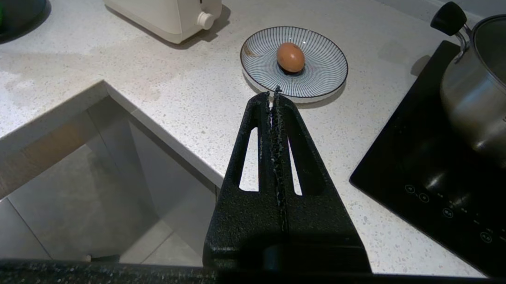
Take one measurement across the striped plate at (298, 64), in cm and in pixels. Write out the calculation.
True span ≈ 18.3 cm
Edge pixels: (243, 45), (344, 80)
Span in pixels = sqrt((344 - 243)^2 + (80 - 45)^2) = 107 px
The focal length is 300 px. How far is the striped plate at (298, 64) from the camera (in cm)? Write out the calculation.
Depth = focal length * true span / span in pixels = 300 * 18.3 / 107 = 51.3 cm
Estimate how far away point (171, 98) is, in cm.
47.1
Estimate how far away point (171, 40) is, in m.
0.53
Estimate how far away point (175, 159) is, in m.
0.53
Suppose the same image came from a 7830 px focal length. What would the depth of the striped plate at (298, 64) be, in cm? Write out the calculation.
Depth = focal length * true span / span in pixels = 7830 * 18.3 / 107 = 1339.1 cm
